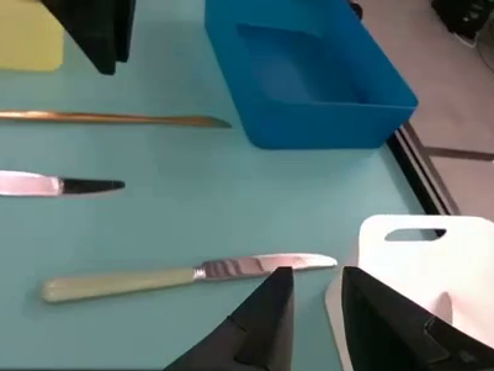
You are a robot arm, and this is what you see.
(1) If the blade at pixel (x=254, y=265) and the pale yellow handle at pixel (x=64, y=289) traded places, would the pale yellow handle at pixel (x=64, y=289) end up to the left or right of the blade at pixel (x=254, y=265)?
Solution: right
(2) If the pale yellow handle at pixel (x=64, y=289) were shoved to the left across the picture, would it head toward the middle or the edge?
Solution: the edge
